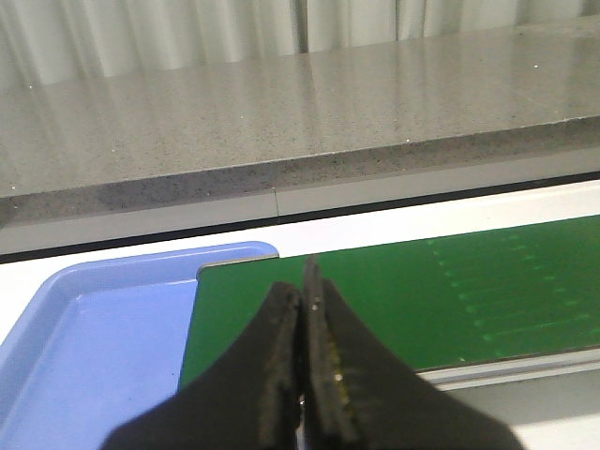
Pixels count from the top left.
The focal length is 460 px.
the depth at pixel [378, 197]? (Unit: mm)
About 623 millimetres.
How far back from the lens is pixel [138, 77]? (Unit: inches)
About 41.9 inches.
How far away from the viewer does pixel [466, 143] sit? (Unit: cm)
About 59.0 centimetres.
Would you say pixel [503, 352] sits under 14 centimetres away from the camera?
Nope.
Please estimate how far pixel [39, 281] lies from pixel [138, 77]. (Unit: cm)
About 63.5 centimetres.
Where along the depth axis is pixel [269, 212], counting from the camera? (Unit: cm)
About 62.0 centimetres.
